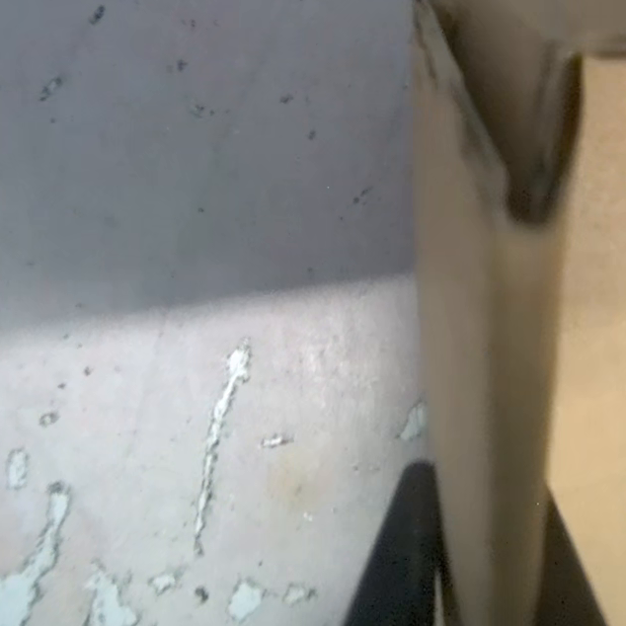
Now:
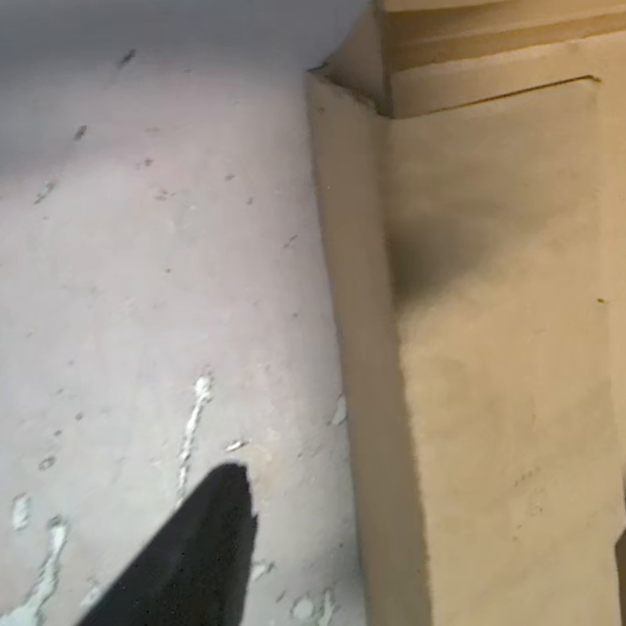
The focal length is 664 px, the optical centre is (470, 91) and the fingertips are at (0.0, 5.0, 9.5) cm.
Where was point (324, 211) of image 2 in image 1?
[413, 198]
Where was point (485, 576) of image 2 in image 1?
out of view
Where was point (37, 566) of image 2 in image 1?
[35, 533]
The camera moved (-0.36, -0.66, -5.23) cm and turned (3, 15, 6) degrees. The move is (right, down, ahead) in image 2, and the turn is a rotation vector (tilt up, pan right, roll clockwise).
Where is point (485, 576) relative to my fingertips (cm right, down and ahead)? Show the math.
In image 1: out of view, so can't triangulate
Depth by eye ≈ 13.3 cm
Right of the camera ≈ 0.3 cm
Down from the camera ≈ 9.0 cm
Offset = (right, down, depth) - fingertips = (0.3, 9.0, 13.3) - (0.0, 5.0, 9.5) = (0.3, 4.0, 3.8) cm
Between the fingers? no
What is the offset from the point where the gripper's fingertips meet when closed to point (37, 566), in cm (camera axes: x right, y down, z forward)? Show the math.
In image 1: (35, 533)
Lens distortion: small
With the camera's turn undone = (35, 533) rotated by (-3, -15, -6) degrees = (-231, 773)
Parallax in x = -231 - 37 = -268 px
Pixels from centre = -231 - 470 = -701 px
Depth = (focal length · move right - pixels from centre · move ahead) / parallax = (664 · (-0.36) - (-701) · (-5.23)) / (-268) = (-239.04 - 3666.23) / (-268) = -3905.27 / (-268) = 14.6 cm
Right of the camera ≈ -9.5 cm
Down from the camera ≈ 9.7 cm
Offset = (right, down, depth) - fingertips = (-9.5, 9.7, 14.6) - (0.0, 5.0, 9.5) = (-9.5, 4.7, 5.1) cm
Between the fingers? no
